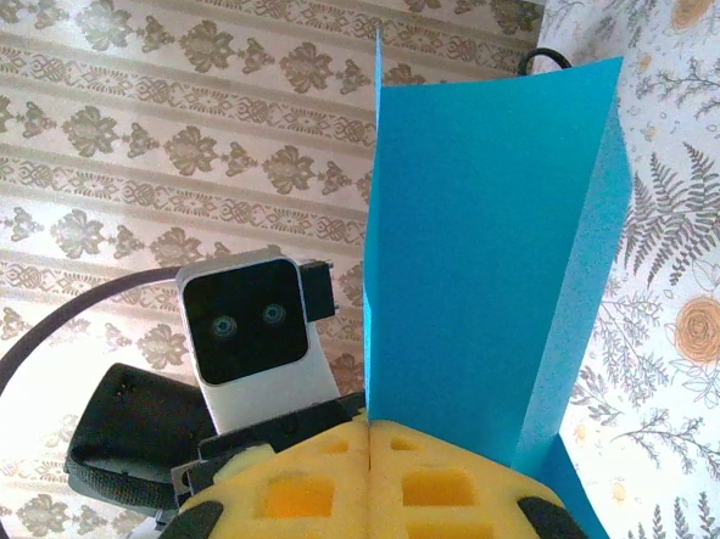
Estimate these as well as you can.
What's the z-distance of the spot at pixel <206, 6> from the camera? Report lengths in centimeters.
63.0

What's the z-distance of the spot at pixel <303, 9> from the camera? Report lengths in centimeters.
63.9

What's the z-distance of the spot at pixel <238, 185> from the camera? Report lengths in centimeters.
66.8

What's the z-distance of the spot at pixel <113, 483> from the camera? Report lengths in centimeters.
22.1

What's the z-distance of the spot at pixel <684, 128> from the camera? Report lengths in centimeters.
32.4

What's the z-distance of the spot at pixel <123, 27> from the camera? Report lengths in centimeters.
62.6

